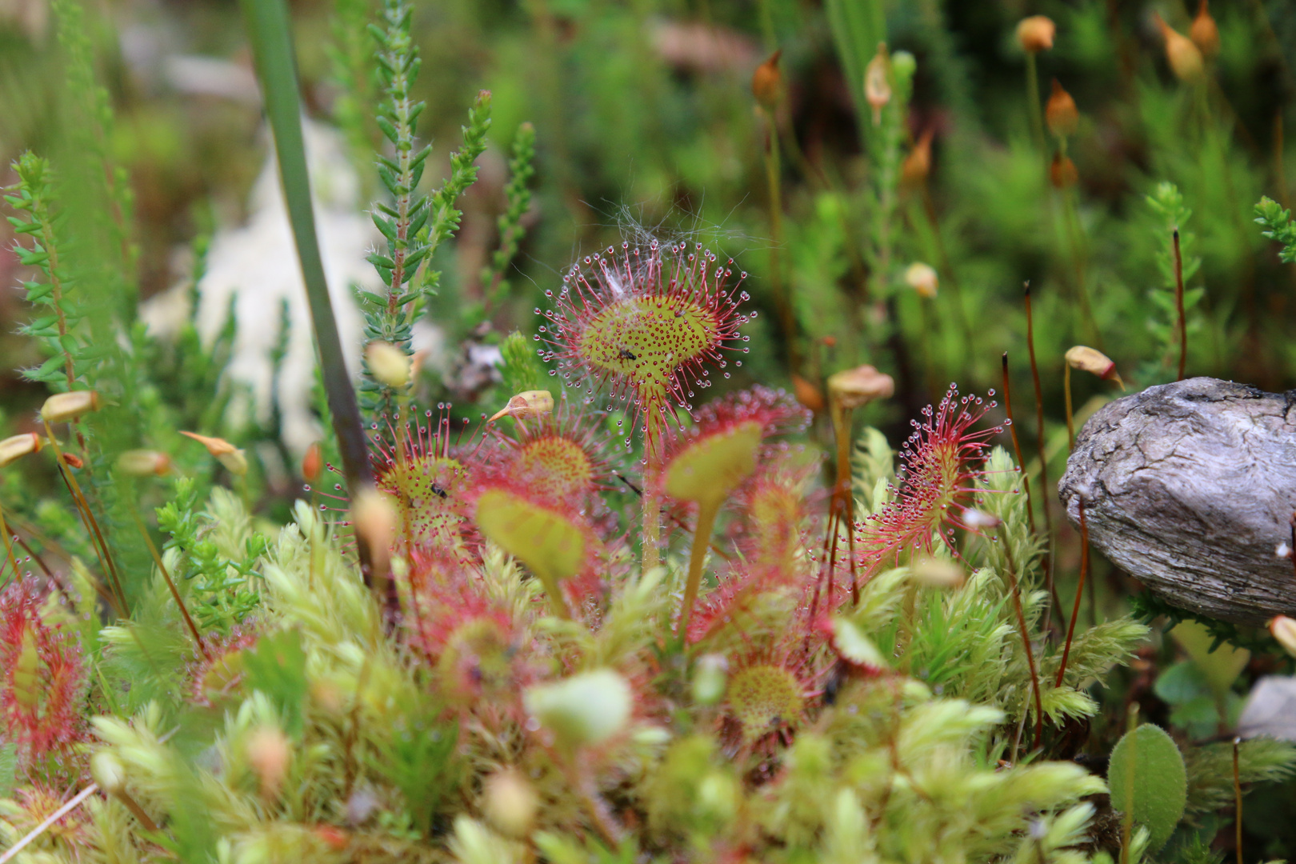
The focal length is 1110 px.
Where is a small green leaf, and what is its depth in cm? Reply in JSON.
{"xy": [1149, 782], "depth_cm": 5.6}
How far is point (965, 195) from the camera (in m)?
0.109
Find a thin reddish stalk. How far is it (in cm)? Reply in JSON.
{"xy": [1026, 483], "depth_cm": 6.4}
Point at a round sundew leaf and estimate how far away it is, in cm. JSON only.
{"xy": [650, 340], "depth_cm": 5.9}
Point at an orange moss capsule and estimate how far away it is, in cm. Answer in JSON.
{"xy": [878, 82], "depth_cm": 7.7}
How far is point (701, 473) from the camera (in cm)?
4.9
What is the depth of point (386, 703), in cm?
5.1
